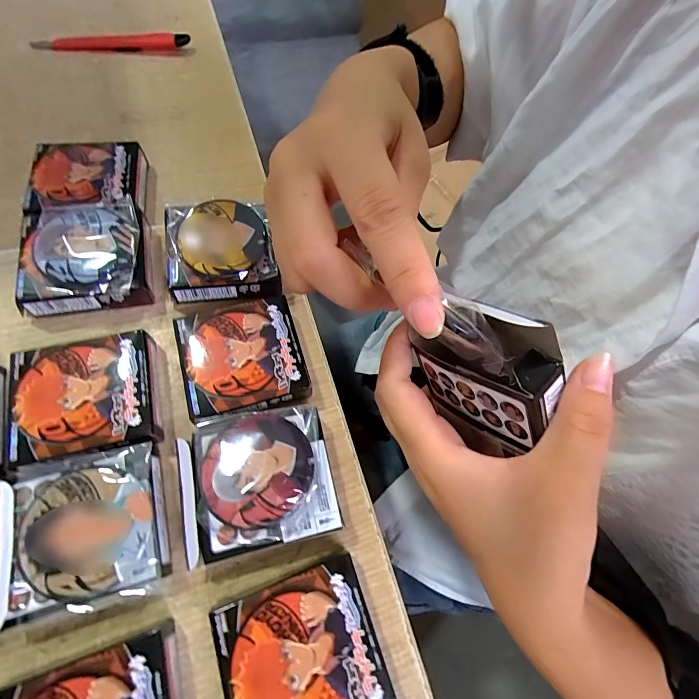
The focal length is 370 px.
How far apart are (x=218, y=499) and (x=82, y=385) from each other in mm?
103

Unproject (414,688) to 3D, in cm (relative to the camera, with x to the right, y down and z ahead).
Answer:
(3.3, 16.9, 18.7)

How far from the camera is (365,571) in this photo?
0.671 feet

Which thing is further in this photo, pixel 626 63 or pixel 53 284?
pixel 53 284

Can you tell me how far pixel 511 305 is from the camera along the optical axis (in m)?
0.27

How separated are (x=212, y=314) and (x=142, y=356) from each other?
4.6 cm

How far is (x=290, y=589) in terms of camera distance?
0.18 metres

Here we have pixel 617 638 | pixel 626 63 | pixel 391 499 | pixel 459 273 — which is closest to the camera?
pixel 617 638

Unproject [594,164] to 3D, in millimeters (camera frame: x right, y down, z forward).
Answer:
(132, -100, 202)

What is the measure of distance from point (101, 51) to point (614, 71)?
0.44 meters

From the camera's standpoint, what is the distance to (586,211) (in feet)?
0.69

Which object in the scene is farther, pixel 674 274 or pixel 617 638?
pixel 674 274

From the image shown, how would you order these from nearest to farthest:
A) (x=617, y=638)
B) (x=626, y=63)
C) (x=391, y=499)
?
1. (x=617, y=638)
2. (x=626, y=63)
3. (x=391, y=499)

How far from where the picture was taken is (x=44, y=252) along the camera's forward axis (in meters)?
0.23

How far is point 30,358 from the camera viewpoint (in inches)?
8.31

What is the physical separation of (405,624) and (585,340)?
0.18 metres

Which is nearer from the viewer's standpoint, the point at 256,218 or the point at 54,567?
the point at 54,567

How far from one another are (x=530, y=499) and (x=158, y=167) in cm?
34.8

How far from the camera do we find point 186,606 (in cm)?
19.0

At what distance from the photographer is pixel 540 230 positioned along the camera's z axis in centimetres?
23.6

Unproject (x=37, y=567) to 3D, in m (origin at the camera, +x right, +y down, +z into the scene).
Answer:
(-0.140, 0.098, 0.167)

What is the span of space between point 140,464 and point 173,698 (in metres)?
0.10

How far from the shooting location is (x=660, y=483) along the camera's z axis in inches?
6.97
